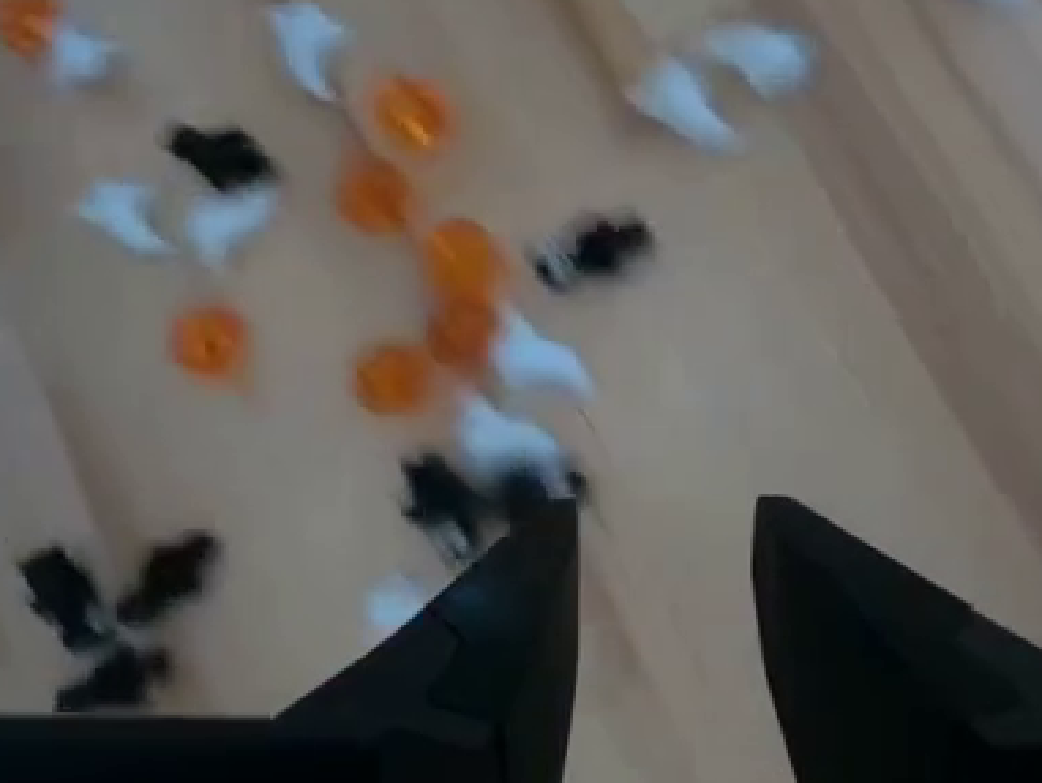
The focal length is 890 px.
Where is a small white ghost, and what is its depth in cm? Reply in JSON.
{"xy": [312, 34], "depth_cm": 28.7}
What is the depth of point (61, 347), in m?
0.297
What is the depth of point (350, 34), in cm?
29.3
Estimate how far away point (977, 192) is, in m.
0.253
